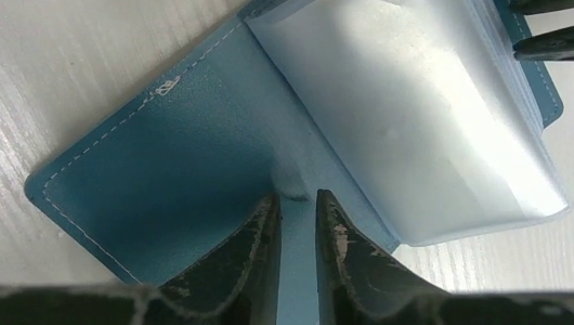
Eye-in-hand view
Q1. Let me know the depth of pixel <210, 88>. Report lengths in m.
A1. That's 0.134 m.

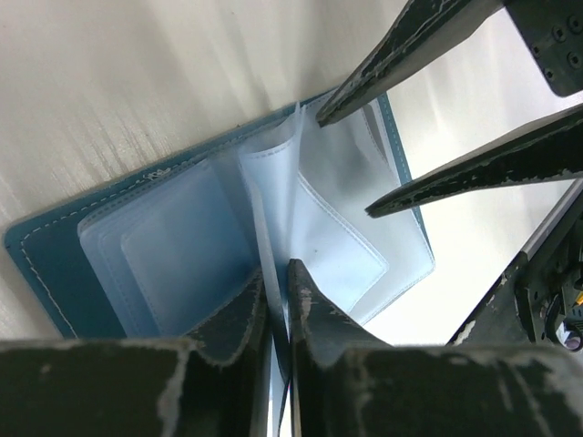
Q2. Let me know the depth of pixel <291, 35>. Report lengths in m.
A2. That's 0.152 m.

